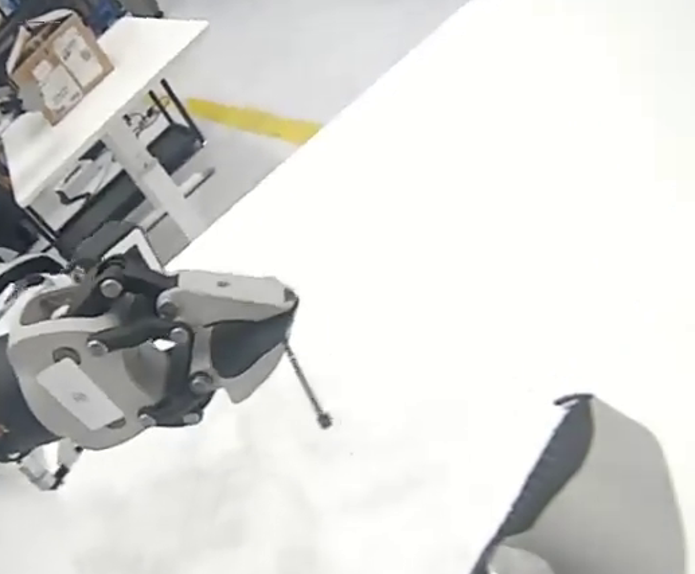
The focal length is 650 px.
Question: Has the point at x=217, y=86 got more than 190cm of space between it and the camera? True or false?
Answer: True

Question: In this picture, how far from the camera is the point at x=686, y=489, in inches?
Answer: 10.2in

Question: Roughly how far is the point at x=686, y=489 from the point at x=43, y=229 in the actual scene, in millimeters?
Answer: 2438mm

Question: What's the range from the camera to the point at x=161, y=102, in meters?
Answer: 2.646m

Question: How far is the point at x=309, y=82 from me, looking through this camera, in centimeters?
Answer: 235.9cm

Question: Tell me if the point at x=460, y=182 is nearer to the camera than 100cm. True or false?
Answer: True

